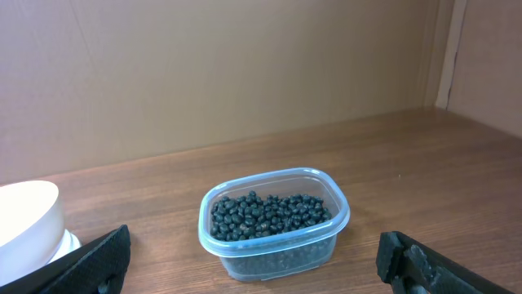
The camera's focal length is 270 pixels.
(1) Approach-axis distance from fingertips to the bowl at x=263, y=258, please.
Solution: 11.9 centimeters
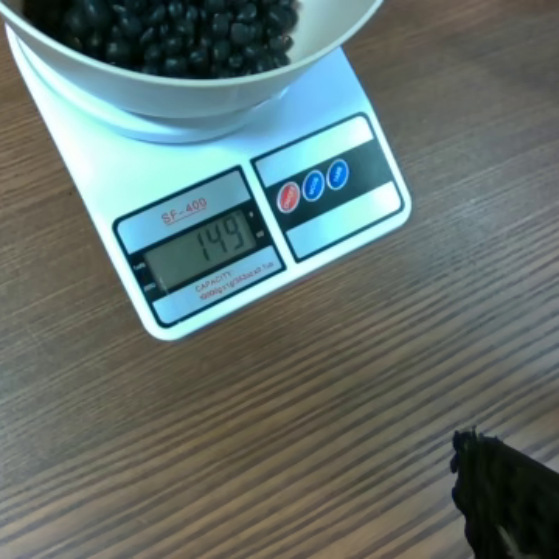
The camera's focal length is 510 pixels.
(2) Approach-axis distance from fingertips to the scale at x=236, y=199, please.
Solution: 16.5 centimeters
